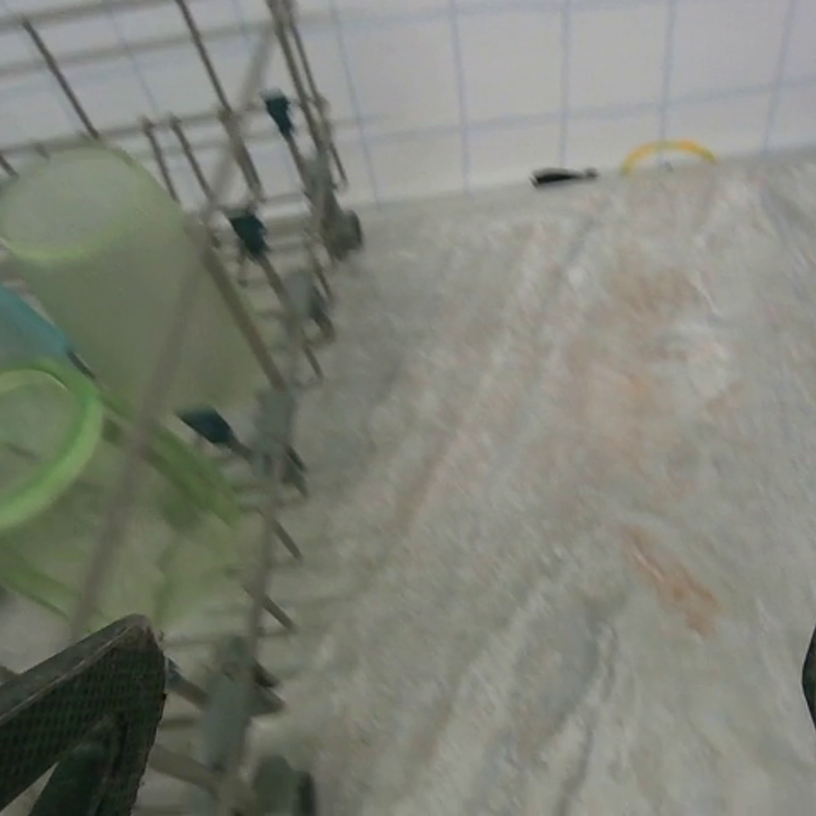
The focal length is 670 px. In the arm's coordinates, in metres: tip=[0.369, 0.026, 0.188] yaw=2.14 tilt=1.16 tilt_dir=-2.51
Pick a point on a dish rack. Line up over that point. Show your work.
Dish rack: at (255, 225)
Spot straight below the gripper: below the image
Error right in the image ≈ -0.104 m
Error up in the image ≈ 0.205 m
Image right, in the arm's axes = (cos(yaw), sin(yaw)) = (cos(2.14), sin(2.14)) = (-0.539, 0.842)
Image up, in the arm's axes = (-sin(yaw), cos(yaw)) = (-0.842, -0.539)
Move = error right × image right + error up × image up = -0.104 × (-0.539, 0.842) + 0.205 × (-0.842, -0.539) = (-0.117, -0.198) m
Goal = tip + move = (0.369, 0.026) + (-0.117, -0.198) = (0.252, -0.172) m
Length of the move = √((-0.117)² + (-0.198)²) = 0.230 m
Lined up to begin with (within 0.02 m)? 0.230 ≥ 0.02, so no
